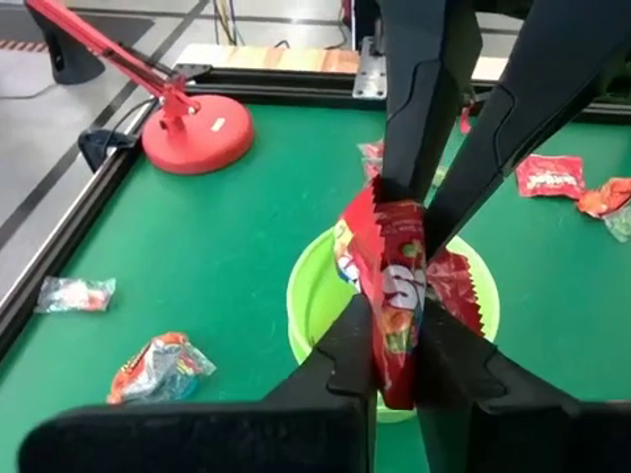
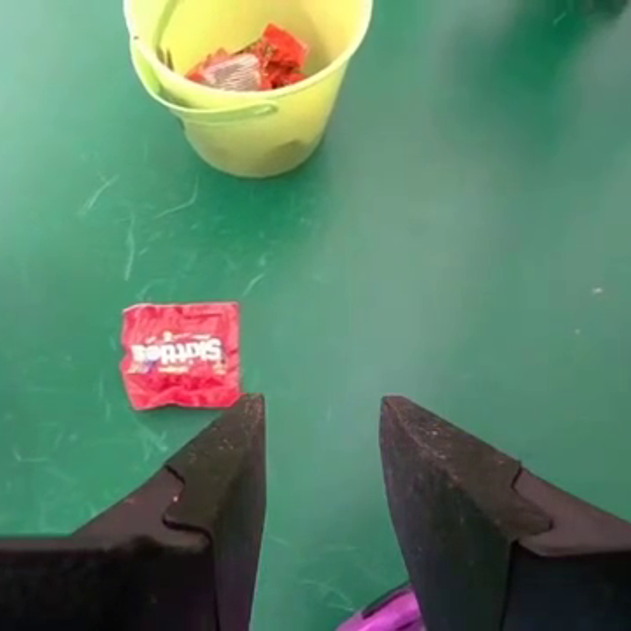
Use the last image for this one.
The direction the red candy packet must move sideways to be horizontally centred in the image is right.
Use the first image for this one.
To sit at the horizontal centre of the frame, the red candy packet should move left.
